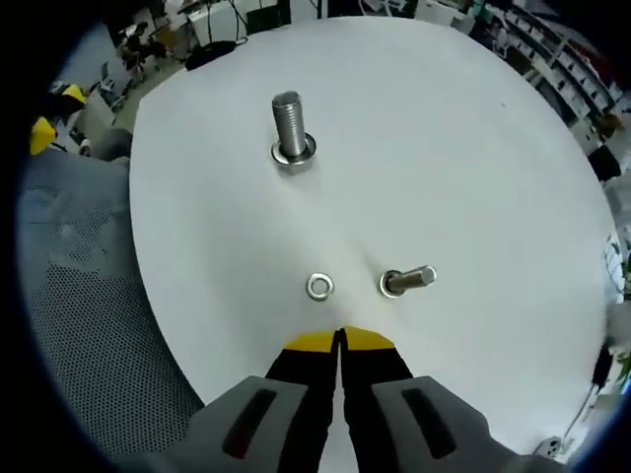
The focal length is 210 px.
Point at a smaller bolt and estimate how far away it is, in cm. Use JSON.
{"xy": [407, 281], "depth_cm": 10.1}
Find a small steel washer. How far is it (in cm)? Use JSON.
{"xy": [319, 288], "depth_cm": 14.0}
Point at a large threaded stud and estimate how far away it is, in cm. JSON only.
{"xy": [291, 131], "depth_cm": 12.8}
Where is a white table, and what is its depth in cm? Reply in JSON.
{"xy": [444, 148], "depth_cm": 18.1}
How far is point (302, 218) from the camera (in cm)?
15.4
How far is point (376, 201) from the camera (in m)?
0.160
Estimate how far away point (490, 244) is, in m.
0.152
